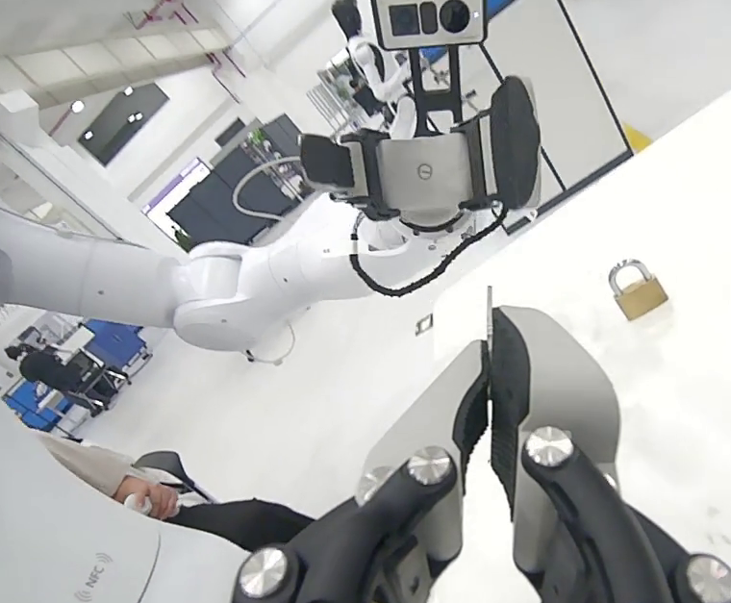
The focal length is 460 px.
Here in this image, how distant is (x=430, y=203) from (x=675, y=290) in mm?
287

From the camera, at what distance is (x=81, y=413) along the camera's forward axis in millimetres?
5455

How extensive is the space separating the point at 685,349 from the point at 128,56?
726.7 centimetres

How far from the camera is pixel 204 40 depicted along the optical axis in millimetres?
6740

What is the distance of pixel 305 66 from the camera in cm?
655.0

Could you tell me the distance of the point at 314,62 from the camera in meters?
6.506

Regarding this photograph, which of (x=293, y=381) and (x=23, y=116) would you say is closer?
(x=293, y=381)

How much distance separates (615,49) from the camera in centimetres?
360.1

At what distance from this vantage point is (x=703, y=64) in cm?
234.3

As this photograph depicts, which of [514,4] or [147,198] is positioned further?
[147,198]

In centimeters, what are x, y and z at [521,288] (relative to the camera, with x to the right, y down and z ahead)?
(22.0, -1.9, 61.4)

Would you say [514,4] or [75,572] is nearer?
[75,572]

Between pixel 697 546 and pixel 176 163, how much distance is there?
279.58 inches

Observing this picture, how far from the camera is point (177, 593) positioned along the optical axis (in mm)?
413

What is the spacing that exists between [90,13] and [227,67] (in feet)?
4.933

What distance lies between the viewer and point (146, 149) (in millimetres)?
6571

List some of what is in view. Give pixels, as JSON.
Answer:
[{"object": "thin silver metal key", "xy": [491, 321]}, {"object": "silver shackle", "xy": [617, 271]}]

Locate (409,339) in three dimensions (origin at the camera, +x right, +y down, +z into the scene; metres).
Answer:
(0.253, 0.193, 2.424)
